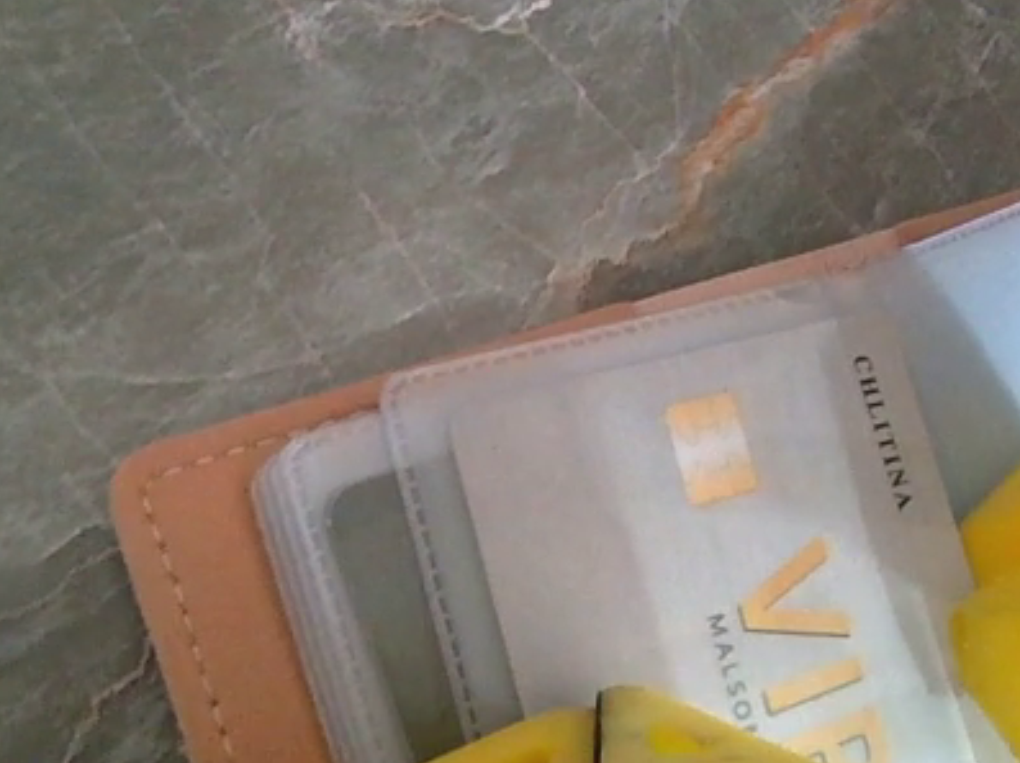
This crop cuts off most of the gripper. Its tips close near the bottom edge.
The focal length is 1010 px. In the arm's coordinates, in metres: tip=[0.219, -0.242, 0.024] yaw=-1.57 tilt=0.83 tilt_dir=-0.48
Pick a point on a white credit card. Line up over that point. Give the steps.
White credit card: at (692, 530)
Going straight down, the gripper lands at: (551, 737)
Gap right in the image ≈ 0.010 m
Gap up in the image ≈ 0.020 m
Image right, in the arm's axes = (cos(yaw), sin(yaw)) = (cos(-1.57), sin(-1.57)) = (0.001, -1.000)
Image up, in the arm's axes = (-sin(yaw), cos(yaw)) = (1.000, 0.001)
Move = gap right · image right + gap up · image up = 0.010 · (0.001, -1.000) + 0.020 · (1.000, 0.001) = (0.020, -0.010) m
Target = tip + move = (0.219, -0.242) + (0.020, -0.010) = (0.239, -0.252) m
Distance to move = √(0.020² + (-0.010)²) = 0.022 m
Already lined up (within 0.02 m)? 0.022 ≥ 0.02, so no
